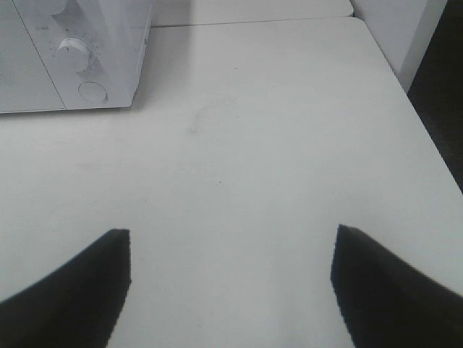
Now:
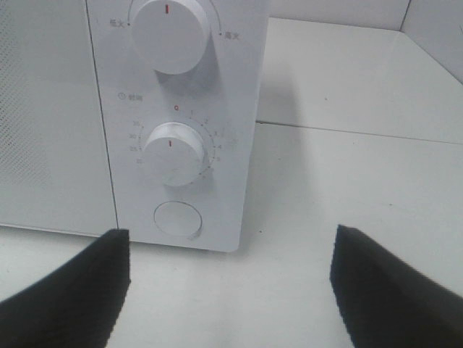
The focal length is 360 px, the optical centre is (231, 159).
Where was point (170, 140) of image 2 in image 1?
[67, 47]
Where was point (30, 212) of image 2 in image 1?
[12, 102]
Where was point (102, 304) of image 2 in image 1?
on the gripper
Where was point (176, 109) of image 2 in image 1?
[67, 30]
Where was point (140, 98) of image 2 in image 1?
[47, 28]
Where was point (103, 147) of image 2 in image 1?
[38, 57]
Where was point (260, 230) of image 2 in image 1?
[152, 95]
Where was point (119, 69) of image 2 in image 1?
[31, 15]
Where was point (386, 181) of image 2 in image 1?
[240, 54]
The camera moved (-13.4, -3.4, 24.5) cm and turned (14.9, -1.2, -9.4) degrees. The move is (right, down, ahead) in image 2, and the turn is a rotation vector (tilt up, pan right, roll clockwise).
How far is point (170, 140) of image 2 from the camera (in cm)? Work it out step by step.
Same point in image 1: (67, 47)
Lens distortion: small
With the camera's turn undone = (67, 47) rotated by (-14.9, 1.2, 9.4) degrees = (96, 121)
Parallax in x = 96 - 170 = -74 px
Pixels from centre = 96 - 231 = -135 px
Depth = (focal length * move right - pixels from centre * move ahead) / parallax = (360 * (-13.4) - (-135) * 24.5) / (-74) = (-4824 - (-3307.5)) / (-74) = -1516.5 / (-74) = 20.5 cm
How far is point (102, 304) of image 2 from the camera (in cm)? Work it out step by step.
Same point in image 1: it moves with the camera, so can't triangulate
Depth ≈ 9.6 cm
